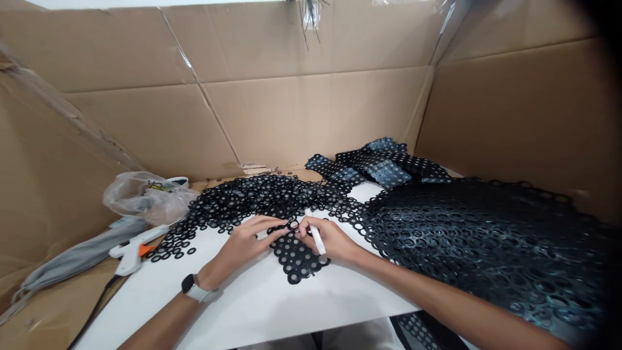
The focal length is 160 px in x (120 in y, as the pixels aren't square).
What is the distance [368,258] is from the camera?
270 millimetres

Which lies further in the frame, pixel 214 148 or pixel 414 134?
pixel 414 134

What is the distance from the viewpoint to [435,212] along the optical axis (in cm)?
37.2

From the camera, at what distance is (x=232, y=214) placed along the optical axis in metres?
0.477

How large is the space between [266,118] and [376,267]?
60.1cm

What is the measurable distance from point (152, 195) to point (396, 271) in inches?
26.41

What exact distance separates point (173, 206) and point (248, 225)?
304 millimetres

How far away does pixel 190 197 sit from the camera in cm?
54.0

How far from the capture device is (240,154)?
0.630 m

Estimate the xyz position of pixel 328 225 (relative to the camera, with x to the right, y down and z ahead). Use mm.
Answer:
(49, 141, 312)

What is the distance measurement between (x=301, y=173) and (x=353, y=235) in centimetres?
37.6

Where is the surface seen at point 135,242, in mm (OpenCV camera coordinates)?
(-426, 234, 393)

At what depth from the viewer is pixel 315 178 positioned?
0.625 meters

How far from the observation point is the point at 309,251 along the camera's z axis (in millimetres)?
338

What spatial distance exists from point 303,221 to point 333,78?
1.834 feet

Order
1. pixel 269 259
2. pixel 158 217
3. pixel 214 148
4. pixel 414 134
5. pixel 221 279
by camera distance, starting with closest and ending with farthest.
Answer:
pixel 221 279 → pixel 269 259 → pixel 158 217 → pixel 214 148 → pixel 414 134

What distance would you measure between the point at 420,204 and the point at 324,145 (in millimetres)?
422

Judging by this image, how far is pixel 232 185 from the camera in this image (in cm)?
55.2

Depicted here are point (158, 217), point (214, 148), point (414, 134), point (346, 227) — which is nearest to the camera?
point (346, 227)

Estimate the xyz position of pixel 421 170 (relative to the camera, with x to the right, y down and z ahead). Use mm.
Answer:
(374, -9, 497)

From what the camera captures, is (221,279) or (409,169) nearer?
(221,279)

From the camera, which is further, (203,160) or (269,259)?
(203,160)

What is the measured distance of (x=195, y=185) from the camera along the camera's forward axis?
0.649 meters
